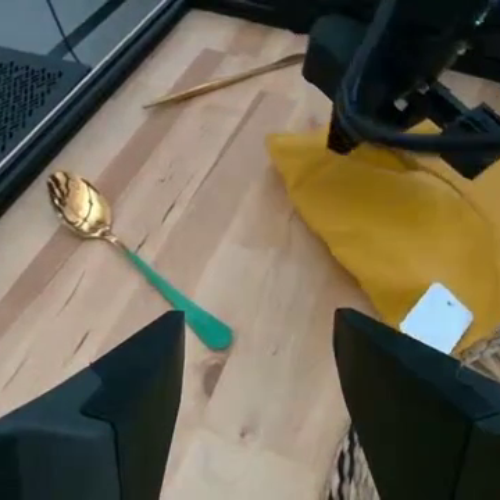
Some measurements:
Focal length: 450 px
For alignment with the cloth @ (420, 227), would you move the gripper left or right?
=> Right, that's it.
How far to go forward till I'm level with the spoon @ (81, 203)?
=> Estimated 26.0 centimetres.
How much farther forward along the tool axis is the cloth than the fingertips?
=> Roughly 26.0 centimetres.
What's the horizontal offset of the spoon @ (81, 203) from the tool tip in this view?
=> My estimate is 12.5 centimetres to the left.
